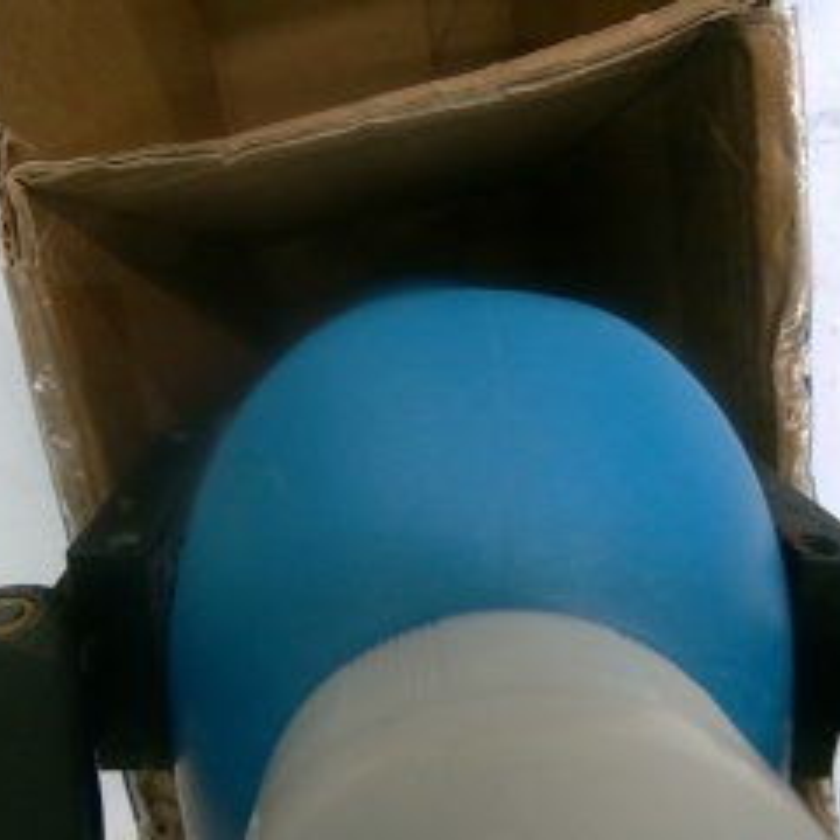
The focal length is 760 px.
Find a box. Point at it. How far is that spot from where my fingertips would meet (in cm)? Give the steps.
Where the fingertips would meet: pixel (425, 472), depth ≈ 11.4 cm
Box: pixel (260, 155), depth ≈ 9.8 cm
Forward = object depth - fingertip depth = 9.8 - 11.4 = -1.6 cm
Right of the fingertips ≈ -2.3 cm
Down from the fingertips ≈ -4.2 cm
Total distance = √(forward² + right² + down²) = √((-1.6)² + (-2.3)² + (-4.2)²) = 5.0 cm
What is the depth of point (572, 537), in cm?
6.8
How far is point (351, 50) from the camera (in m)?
0.242
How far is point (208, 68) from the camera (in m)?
0.235
